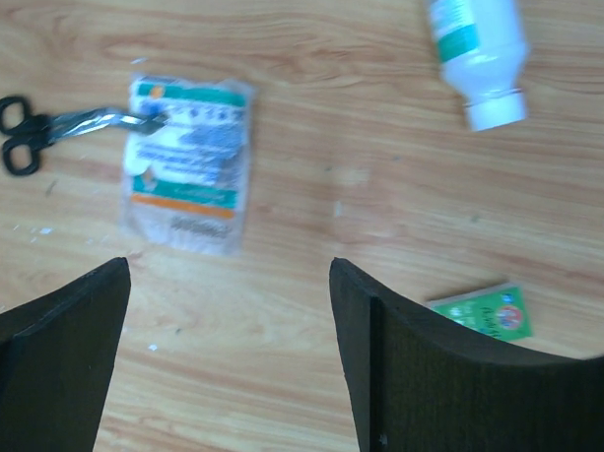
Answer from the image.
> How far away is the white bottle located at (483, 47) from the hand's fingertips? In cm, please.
19.8 cm.
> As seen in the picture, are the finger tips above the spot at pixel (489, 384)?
Yes.
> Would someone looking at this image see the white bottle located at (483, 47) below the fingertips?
No.
